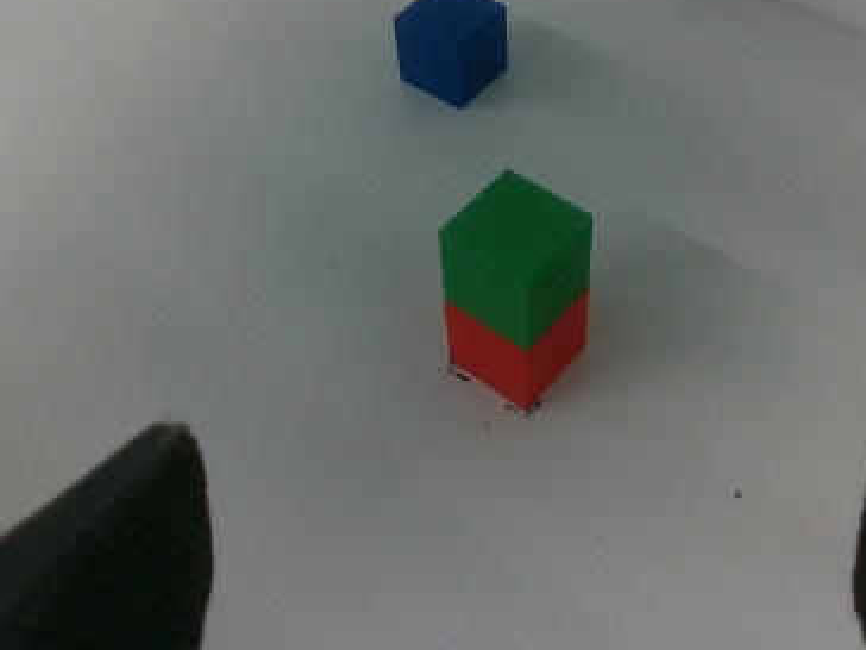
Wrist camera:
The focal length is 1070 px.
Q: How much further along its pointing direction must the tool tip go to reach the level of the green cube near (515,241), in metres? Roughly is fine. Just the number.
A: 0.33
